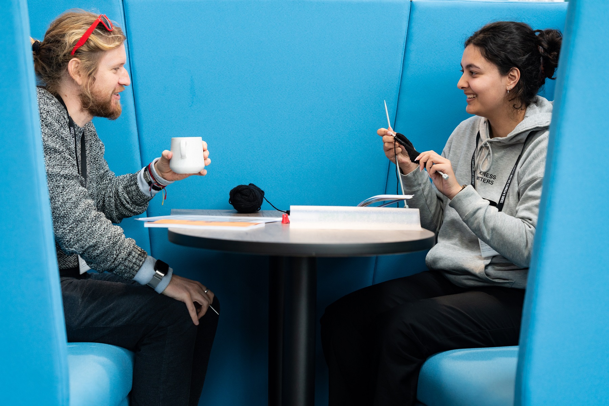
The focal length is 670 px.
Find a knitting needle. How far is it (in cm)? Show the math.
Location: (394, 149)
Opposite edges: (384, 100), (405, 204)
Size in the image = sqrt((405 - 384)^2 + (204 - 100)^2) = 106 px
Physical size: about 28.6 cm
Distance from the camera = focal length * physical size / size in the image = 670 * 28.6 / 106 = 180.8 cm
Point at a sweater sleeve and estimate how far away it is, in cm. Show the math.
Location: (83, 208)
Opposite edges: (40, 111), (127, 278)
Size in the image = sqrt((127 - 40)^2 + (278 - 111)^2) = 188 px
Physical size: about 43.4 cm
Distance from the camera = focal length * physical size / size in the image = 670 * 43.4 / 188 = 154.7 cm
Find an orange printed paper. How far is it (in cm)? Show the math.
Location: (203, 223)
Opposite edges: (152, 222), (258, 223)
Size in the image = sqrt((258 - 152)^2 + (223 - 222)^2) = 106 px
Physical size: about 23.5 cm
Distance from the camera = focal length * physical size / size in the image = 670 * 23.5 / 106 = 148.5 cm
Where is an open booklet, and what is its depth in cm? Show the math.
Location: (209, 222)
Opposite edges: (138, 218), (279, 221)
Size in the image = sqrt((279 - 138)^2 + (221 - 218)^2) = 141 px
Physical size: about 31.4 cm
Distance from the camera = focal length * physical size / size in the image = 670 * 31.4 / 141 = 149.2 cm
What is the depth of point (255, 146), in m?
2.14
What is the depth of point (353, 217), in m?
1.43
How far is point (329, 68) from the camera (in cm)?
213.8
